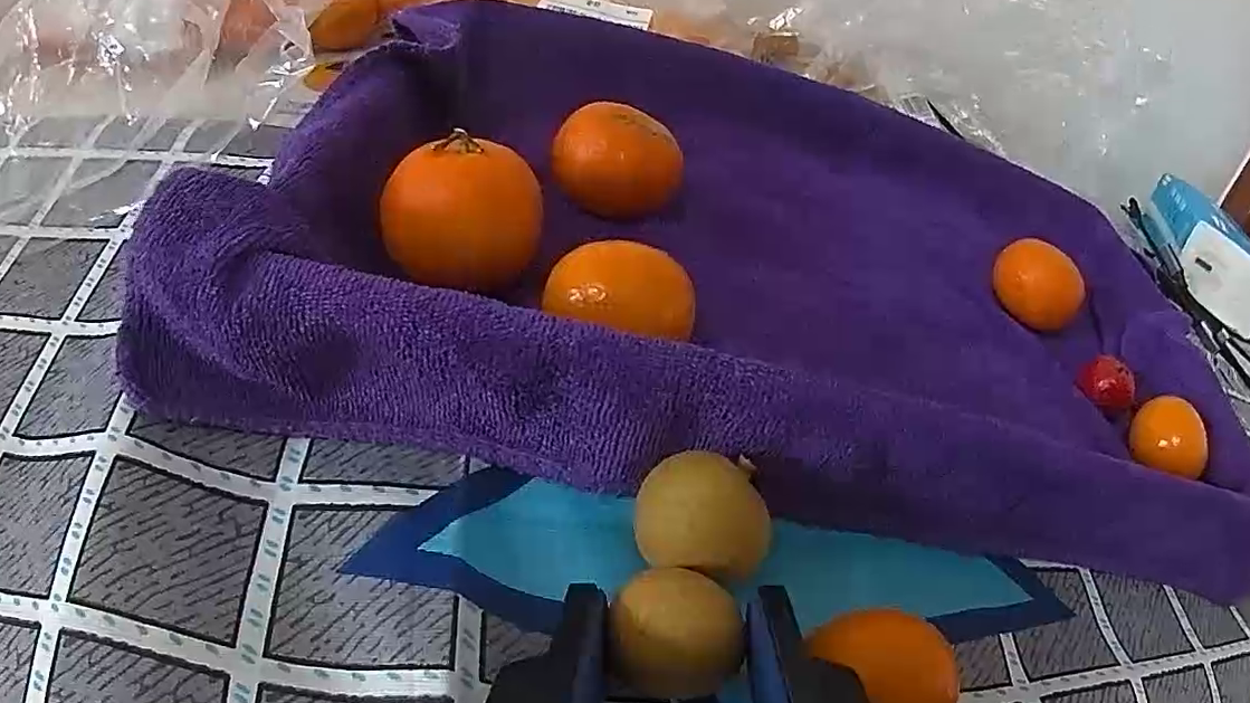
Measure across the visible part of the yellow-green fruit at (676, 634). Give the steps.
Real span ≈ 2.3 cm
Opposite edges: (676, 568), (676, 699)
Apparent span = 699 - 568 = 131 px
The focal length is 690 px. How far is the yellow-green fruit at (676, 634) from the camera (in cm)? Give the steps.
Depth = focal length · real span / apparent span = 690 · 2.3 / 131 = 12.1 cm
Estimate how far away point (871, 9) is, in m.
0.330
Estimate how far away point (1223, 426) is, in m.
0.209
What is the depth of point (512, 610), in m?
0.124
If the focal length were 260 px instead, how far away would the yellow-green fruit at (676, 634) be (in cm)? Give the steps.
Depth = focal length · real span / apparent span = 260 · 2.3 / 131 = 4.6 cm
